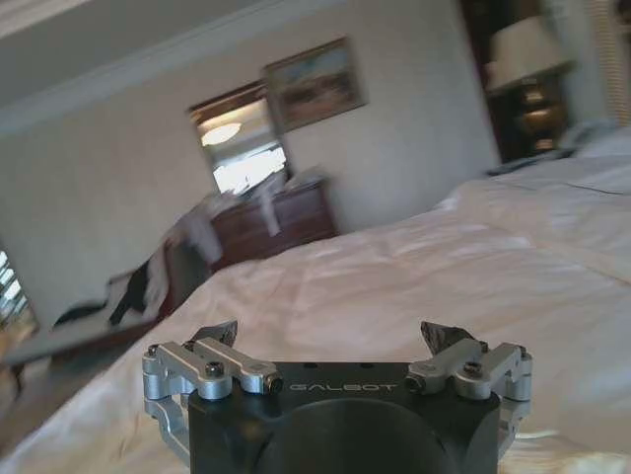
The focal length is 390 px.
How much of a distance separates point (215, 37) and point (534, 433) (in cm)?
387.4

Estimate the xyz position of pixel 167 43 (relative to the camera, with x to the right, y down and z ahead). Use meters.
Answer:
(-1.307, -1.781, 3.455)

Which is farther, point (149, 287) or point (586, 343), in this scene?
point (149, 287)

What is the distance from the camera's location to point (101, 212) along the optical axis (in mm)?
3808

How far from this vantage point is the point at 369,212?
3651 mm

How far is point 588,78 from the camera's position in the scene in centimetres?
204.2

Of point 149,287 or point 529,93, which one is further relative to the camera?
point 149,287

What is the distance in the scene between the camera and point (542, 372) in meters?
0.394

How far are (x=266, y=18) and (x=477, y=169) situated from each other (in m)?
2.340

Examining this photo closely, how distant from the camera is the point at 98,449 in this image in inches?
22.47

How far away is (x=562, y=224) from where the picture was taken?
728 mm

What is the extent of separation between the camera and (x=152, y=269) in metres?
3.142

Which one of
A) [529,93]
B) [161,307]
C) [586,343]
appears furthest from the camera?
[161,307]

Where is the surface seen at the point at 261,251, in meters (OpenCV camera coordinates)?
(-0.421, 0.088, 3.268)

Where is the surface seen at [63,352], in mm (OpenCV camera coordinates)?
(-2089, 935, 3217)

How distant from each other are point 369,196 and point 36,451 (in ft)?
10.692

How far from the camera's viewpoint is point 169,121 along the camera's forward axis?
11.875 ft

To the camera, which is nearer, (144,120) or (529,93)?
(529,93)

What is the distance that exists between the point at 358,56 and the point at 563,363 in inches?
138.67

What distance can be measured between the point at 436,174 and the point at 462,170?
0.242 meters

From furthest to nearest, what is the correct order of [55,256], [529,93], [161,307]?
[55,256] → [161,307] → [529,93]

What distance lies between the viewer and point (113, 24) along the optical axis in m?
2.888

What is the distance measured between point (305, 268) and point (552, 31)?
82.09 inches
